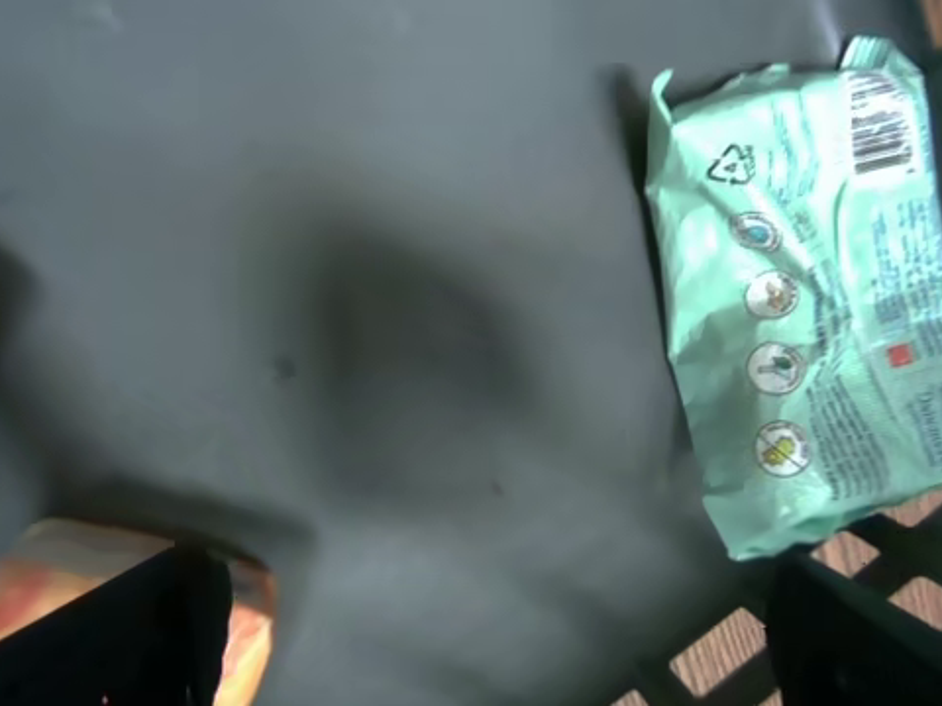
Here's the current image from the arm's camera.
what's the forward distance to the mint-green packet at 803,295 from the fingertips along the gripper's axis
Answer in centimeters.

7.2 cm

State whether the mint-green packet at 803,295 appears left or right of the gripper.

Right

